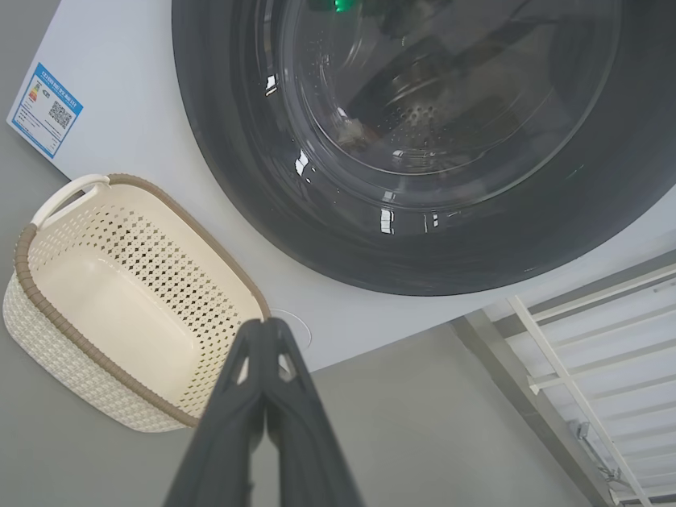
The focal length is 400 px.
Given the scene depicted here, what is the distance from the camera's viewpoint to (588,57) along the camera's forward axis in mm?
351

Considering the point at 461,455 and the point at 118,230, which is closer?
the point at 118,230

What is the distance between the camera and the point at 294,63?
39.0cm

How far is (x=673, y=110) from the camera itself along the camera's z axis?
13.40 inches

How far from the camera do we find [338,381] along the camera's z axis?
2.601 ft

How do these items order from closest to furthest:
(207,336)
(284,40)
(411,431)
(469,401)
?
1. (284,40)
2. (207,336)
3. (411,431)
4. (469,401)

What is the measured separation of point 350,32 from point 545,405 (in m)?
1.750

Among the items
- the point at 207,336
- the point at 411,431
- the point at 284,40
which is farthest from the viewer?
the point at 411,431

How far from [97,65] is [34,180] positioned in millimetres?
185

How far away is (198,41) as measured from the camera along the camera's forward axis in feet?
1.108

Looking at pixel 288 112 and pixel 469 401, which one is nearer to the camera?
pixel 288 112

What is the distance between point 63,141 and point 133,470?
396 millimetres

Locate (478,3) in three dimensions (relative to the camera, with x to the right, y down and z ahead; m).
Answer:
(0.119, -0.214, 0.356)

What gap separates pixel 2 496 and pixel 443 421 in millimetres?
1012

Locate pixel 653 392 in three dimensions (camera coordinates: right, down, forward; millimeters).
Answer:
(1168, 521, 1613)

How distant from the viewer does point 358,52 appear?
1.285ft

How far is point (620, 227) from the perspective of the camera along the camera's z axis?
385 mm

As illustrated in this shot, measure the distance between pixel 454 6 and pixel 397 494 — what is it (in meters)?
0.805

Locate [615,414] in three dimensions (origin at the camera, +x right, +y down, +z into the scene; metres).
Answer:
(1.094, 0.644, 1.711)

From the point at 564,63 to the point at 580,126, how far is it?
55 millimetres

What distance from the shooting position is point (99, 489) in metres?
0.365

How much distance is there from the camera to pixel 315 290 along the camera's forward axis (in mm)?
536
